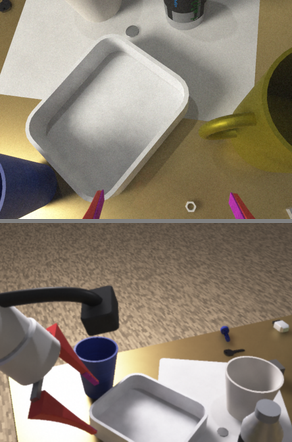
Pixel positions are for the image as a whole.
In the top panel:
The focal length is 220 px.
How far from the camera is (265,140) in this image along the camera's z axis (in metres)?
0.146

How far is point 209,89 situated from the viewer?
257 mm

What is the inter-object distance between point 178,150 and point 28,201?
0.157m

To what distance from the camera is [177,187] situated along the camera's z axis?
23.6 cm

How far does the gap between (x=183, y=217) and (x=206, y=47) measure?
0.648 feet

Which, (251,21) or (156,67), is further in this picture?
(251,21)

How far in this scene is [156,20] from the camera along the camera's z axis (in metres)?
0.294

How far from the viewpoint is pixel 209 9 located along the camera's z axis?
28.3 centimetres

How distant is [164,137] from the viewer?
243mm

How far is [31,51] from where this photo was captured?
1.044 ft

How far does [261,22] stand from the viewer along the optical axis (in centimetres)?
26.7

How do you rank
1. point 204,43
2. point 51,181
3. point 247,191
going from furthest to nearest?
point 204,43 > point 51,181 > point 247,191

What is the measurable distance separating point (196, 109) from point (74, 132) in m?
0.151

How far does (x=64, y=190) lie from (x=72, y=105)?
103 mm

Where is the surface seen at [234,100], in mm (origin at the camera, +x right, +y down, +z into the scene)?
(101, -11, 248)

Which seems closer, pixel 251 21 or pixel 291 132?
pixel 291 132

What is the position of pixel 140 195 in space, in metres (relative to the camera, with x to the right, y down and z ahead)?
(-0.006, 0.095, 0.240)

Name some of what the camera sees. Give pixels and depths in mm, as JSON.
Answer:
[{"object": "nut", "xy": [188, 209], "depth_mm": 224}, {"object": "cup", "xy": [24, 186], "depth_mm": 198}, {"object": "coin", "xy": [132, 31], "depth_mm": 294}, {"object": "mug", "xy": [263, 132], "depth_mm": 143}, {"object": "tray", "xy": [107, 116], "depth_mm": 268}]
